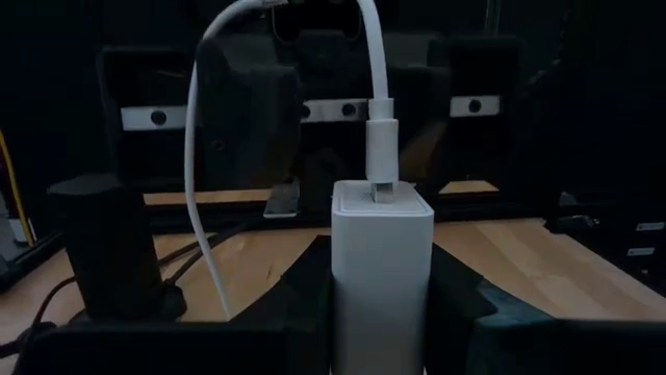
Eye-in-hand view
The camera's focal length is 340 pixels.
[request] Does the spot at (588, 300) or the spot at (248, 234) sit farther from the camera?
[reply] I'd go with the spot at (248, 234).
[request] Hey, which is nearer the camera, the spot at (563, 252) or the spot at (210, 232)?
[reply] The spot at (563, 252) sits closer.
[request] Is it more than 20 cm from the camera to the spot at (138, 217)?
[reply] yes
[request] Is the spot at (146, 102) nearer the camera than the spot at (464, 248) is?
[reply] yes
